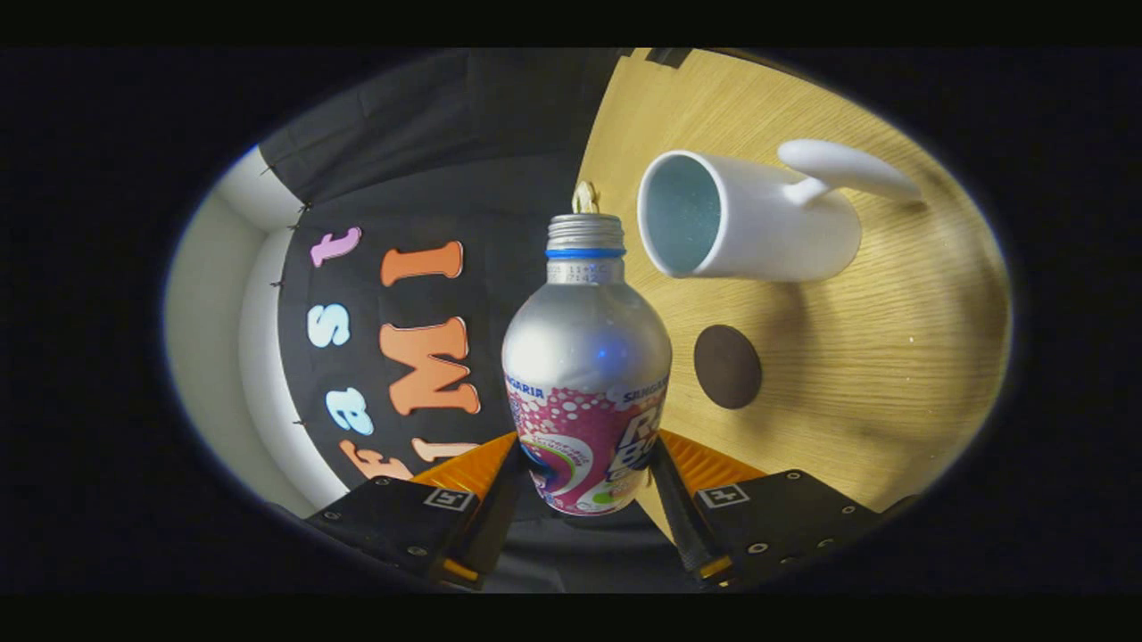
to get centred horizontally in the frame, the white cup at pixel (747, 219) needs to go left.
the on-screen vertical direction for getting the white cup at pixel (747, 219) to the dark round coaster at pixel (735, 389) is down
Toward the silver bottle at pixel (584, 341), the dark round coaster at pixel (735, 389) needs a camera-frame move of 11 centimeters left, 4 centimeters up and 9 centimeters back.
Judged by distance to the camera, the dark round coaster at pixel (735, 389) versus the white cup at pixel (747, 219) is farther.
